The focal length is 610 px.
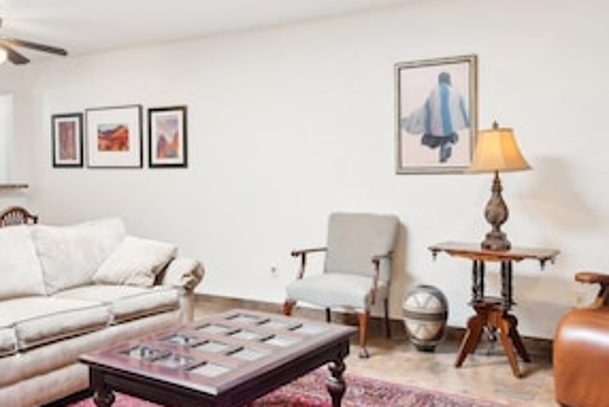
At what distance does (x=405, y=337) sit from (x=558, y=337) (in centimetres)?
151

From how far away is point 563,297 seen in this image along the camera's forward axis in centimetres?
413

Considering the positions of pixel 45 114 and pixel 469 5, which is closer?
pixel 469 5

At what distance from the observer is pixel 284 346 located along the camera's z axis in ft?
8.83

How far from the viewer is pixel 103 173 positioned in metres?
6.29

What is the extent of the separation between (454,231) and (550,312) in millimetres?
810

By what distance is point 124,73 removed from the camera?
6.05m

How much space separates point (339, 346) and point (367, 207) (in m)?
2.07

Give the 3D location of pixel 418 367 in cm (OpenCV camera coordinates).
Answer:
(69, 101, 388)

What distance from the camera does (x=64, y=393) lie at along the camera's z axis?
308cm

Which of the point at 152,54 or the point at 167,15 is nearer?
the point at 167,15

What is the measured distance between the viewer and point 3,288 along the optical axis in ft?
11.4

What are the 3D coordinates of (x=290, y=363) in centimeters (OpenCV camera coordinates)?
(-6, 65, 252)

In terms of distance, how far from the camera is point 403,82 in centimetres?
458

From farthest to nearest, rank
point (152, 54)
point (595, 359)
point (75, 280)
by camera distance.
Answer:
point (152, 54), point (75, 280), point (595, 359)

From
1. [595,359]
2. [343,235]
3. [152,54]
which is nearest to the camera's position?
[595,359]

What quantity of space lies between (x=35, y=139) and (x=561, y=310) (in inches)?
220

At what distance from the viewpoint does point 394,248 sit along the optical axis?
4.65m

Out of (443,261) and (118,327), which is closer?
(118,327)

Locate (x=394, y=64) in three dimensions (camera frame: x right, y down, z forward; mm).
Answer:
(662, -1043, 4619)

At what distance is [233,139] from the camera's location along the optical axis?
541 cm

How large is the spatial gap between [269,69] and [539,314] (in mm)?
2816

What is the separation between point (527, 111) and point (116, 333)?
2980mm
